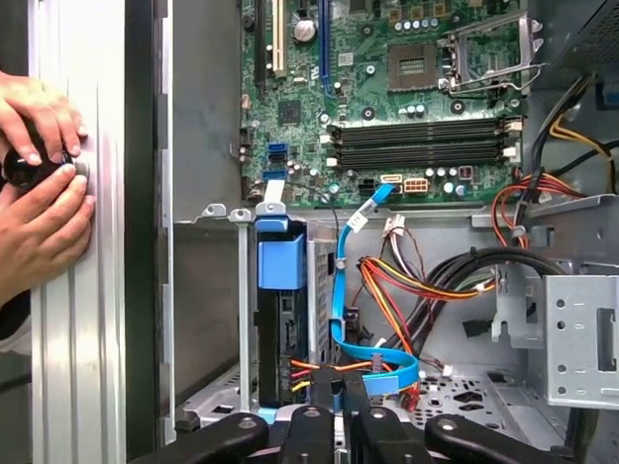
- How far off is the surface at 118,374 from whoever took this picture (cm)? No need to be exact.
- 42 cm.
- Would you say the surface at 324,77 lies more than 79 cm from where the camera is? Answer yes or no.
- No.
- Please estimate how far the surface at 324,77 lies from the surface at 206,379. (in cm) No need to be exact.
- 27 cm.
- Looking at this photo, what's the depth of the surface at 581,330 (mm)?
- 176 mm.
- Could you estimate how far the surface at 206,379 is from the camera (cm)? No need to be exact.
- 29 cm.
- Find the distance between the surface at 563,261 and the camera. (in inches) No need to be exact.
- 9 in.
